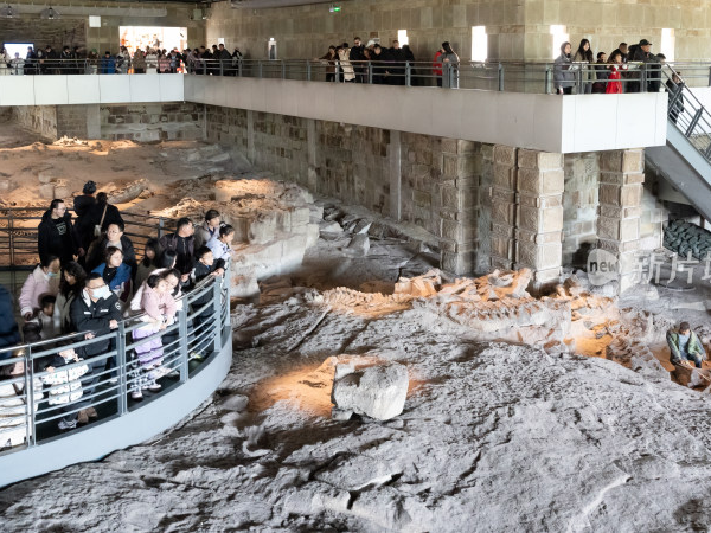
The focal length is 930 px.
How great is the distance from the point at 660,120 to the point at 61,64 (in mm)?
17975

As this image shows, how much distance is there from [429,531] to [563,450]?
170 centimetres

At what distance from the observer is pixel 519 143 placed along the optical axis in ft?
48.8

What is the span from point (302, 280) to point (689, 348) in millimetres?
6712

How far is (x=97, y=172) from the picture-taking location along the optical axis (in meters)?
24.7

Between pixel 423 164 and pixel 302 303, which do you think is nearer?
pixel 302 303

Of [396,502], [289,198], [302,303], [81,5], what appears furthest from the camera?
[81,5]

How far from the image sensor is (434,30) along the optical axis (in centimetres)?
1975

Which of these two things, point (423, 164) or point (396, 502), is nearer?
point (396, 502)

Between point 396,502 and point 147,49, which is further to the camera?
point 147,49

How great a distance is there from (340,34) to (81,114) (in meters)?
11.2

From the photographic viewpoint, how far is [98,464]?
7.65 meters

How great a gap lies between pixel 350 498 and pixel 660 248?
48.3 ft

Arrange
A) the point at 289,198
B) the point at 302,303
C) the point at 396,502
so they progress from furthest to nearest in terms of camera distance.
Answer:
the point at 289,198 > the point at 302,303 > the point at 396,502

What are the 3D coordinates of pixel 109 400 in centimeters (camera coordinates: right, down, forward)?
(-220, 121, 835)

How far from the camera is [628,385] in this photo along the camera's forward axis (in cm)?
992

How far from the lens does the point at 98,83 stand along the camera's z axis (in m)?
25.6

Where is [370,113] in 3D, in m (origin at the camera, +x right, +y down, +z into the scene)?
(0.30, -3.09, 18.62)

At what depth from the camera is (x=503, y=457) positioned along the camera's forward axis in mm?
7997

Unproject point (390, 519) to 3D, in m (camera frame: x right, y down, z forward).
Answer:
(0.27, 1.96, 7.17)

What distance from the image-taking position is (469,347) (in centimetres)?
1088

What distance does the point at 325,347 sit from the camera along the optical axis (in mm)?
11159

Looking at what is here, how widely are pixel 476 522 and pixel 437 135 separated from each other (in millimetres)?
10550
